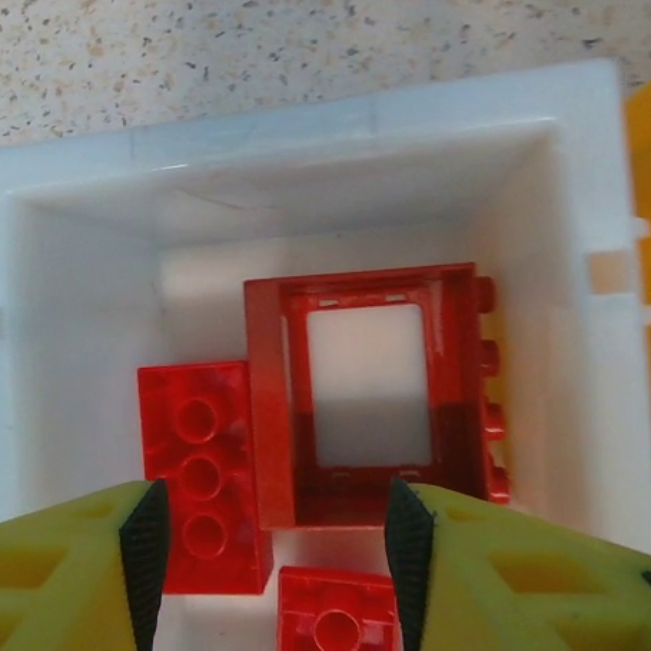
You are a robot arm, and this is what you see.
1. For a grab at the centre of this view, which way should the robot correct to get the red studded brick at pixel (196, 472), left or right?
left
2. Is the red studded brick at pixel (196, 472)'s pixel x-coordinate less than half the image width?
yes
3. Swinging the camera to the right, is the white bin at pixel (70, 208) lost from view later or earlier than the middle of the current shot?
earlier
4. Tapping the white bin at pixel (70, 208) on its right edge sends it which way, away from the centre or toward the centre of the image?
away from the centre
